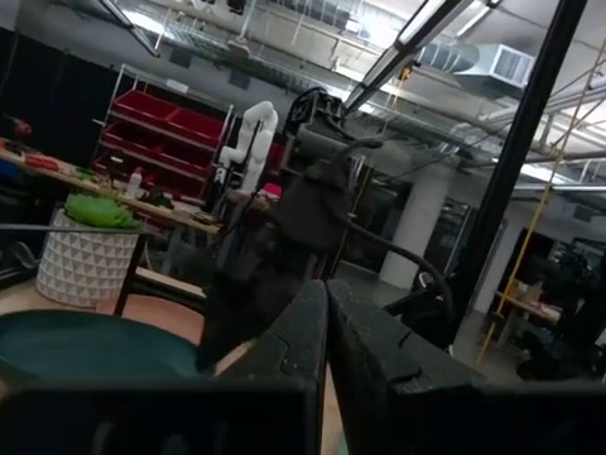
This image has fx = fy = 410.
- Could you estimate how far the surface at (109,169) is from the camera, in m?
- 3.338 metres
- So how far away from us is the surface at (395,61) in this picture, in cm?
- 363.2 centimetres
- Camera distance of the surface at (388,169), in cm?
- 450.9 centimetres
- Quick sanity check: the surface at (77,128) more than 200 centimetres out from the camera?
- yes
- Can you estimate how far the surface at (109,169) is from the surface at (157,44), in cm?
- 177.9 centimetres
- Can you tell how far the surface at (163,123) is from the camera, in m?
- 3.496 metres
